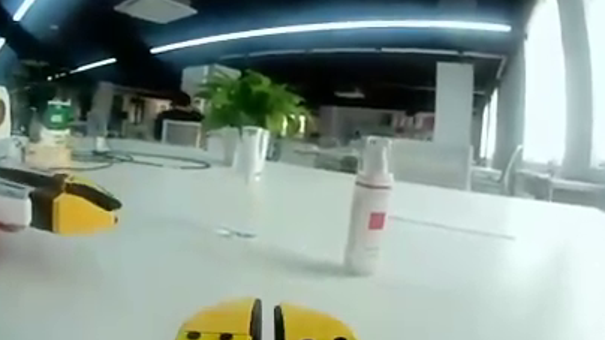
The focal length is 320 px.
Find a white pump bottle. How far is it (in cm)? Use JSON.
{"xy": [367, 208], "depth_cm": 26.0}
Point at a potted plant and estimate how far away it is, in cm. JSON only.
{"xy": [250, 104], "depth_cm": 90.7}
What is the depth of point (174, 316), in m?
0.170
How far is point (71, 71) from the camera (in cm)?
460.7
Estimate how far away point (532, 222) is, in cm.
48.6
